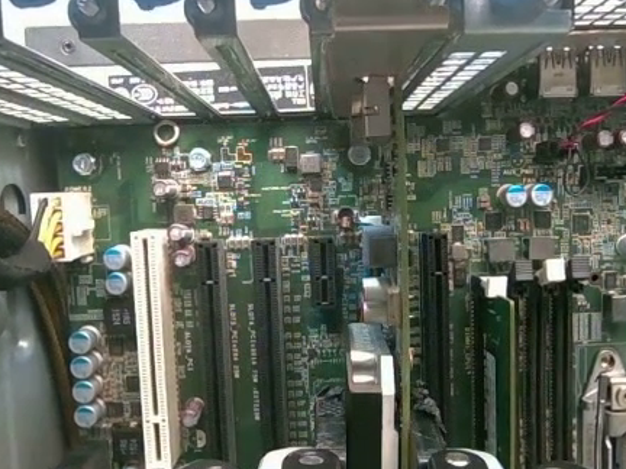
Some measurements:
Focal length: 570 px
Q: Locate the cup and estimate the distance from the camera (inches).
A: Not found
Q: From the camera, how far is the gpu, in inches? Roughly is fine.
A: 5
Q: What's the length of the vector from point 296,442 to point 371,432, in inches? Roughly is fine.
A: 4
